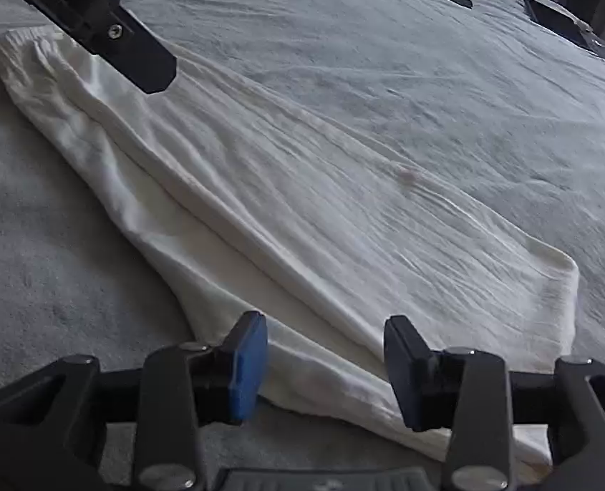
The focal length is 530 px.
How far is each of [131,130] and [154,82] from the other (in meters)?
0.053

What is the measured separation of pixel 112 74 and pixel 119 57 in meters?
0.124

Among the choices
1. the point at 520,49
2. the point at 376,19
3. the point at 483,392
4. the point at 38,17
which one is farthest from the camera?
the point at 520,49

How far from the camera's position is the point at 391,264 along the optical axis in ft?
0.776

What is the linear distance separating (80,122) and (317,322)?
15.0 centimetres

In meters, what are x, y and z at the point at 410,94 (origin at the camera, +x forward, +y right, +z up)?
(0.424, 0.089, 0.125)

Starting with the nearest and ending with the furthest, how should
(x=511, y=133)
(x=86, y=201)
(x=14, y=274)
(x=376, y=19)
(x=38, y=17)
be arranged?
(x=14, y=274), (x=86, y=201), (x=38, y=17), (x=511, y=133), (x=376, y=19)

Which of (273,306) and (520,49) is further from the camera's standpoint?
(520,49)

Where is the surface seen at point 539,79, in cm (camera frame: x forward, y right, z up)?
(66.3, 32.9, 22.6)

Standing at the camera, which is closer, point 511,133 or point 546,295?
point 546,295

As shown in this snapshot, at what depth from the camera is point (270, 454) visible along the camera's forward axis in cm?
15.7

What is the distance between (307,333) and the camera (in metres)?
0.195

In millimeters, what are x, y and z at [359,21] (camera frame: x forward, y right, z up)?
(559, 63, 250)

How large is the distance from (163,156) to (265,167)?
52 millimetres

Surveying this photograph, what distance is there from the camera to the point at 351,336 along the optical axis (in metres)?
0.199

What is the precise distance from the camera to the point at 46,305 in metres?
0.171

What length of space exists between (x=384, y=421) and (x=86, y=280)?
11.6 cm

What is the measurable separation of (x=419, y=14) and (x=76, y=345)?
0.692m

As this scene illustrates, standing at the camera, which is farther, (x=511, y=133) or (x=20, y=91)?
(x=511, y=133)

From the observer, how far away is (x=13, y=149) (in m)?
0.222

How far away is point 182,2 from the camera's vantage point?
0.445 meters

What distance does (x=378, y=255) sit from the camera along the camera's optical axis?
0.238 meters

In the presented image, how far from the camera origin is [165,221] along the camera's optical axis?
0.218m
